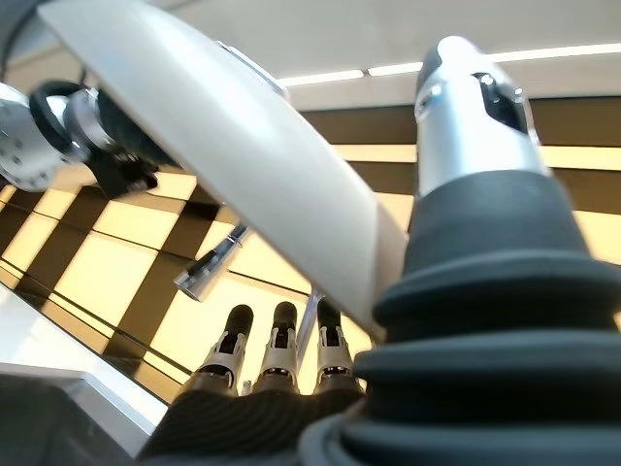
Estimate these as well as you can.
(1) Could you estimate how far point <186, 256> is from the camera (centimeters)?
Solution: 79.9
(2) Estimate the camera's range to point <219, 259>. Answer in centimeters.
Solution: 35.1
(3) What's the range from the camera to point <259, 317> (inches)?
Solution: 25.5
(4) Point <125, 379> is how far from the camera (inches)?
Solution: 24.1
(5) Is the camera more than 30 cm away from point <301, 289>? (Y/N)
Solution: Y
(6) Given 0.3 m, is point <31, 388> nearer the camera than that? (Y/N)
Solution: N
